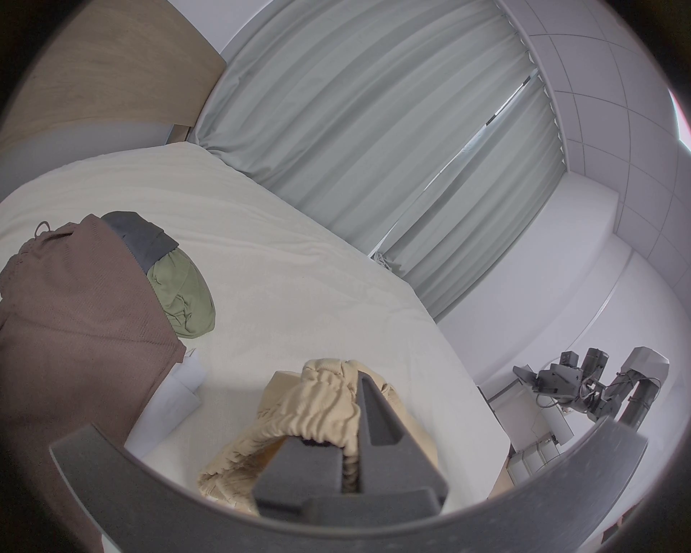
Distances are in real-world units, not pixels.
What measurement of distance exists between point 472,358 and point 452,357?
1.234m

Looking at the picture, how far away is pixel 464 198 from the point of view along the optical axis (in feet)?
4.062

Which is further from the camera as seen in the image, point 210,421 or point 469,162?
point 469,162

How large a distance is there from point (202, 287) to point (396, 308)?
837 mm

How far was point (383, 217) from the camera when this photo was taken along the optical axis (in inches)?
50.02

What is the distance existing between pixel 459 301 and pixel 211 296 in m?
2.374

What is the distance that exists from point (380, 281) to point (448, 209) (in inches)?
32.07

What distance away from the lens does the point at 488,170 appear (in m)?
1.120

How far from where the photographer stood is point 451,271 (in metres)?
1.706

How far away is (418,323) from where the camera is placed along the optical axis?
0.982m

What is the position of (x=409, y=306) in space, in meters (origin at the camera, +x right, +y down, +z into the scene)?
(0.391, 0.179, 1.107)

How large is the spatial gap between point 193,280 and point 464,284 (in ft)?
7.224

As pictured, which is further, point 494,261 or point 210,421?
point 494,261

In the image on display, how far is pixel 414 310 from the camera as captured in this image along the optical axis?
1.125m

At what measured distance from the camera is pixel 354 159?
0.998 metres

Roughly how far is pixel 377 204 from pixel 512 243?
1746 mm

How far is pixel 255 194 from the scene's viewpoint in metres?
0.786

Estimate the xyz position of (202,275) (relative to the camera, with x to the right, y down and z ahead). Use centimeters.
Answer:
(-26.5, -0.2, 29.6)

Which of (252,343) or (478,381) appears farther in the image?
(478,381)

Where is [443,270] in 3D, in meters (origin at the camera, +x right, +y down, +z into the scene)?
(0.952, -0.063, 1.678)

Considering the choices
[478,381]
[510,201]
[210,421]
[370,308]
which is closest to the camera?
[210,421]

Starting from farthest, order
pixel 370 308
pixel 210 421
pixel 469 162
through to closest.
pixel 469 162 → pixel 370 308 → pixel 210 421

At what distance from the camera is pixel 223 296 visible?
30.2 cm
